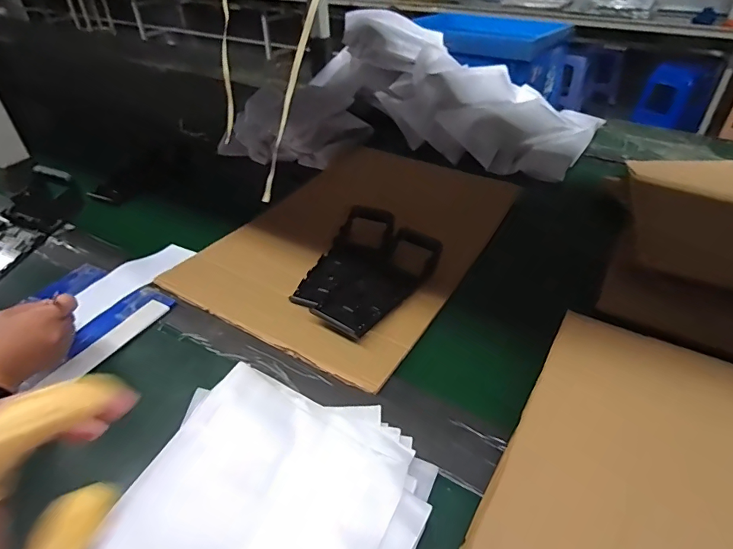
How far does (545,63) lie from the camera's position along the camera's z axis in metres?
1.846

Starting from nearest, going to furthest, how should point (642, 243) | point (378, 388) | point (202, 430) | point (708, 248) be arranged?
1. point (202, 430)
2. point (378, 388)
3. point (708, 248)
4. point (642, 243)

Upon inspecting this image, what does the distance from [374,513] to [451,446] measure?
0.116 meters

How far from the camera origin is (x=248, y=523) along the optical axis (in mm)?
349

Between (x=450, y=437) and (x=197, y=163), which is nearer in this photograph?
(x=450, y=437)

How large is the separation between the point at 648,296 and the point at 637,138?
79.0 centimetres

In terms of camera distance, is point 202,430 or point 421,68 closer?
point 202,430

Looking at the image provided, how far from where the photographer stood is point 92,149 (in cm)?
152.5

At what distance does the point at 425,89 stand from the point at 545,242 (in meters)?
0.454

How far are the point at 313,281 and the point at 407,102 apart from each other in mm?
627

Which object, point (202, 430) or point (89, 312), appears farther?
point (89, 312)

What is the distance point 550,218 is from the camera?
97.0 cm

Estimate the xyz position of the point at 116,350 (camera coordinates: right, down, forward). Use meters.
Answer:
(-0.313, 0.096, 0.559)

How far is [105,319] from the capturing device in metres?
0.601

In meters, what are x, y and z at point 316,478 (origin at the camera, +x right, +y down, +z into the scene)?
(-0.042, 0.173, 0.371)

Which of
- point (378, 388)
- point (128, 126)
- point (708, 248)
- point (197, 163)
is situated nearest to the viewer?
point (378, 388)

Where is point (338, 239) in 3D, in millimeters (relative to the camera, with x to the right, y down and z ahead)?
(-45, -56, 714)

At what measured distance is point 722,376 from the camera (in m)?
0.410

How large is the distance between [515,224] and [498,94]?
0.315 metres

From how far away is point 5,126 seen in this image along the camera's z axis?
2.342ft

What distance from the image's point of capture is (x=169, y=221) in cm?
92.4

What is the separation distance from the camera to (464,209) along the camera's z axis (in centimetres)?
77.1

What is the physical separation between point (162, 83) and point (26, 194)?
1.206 meters
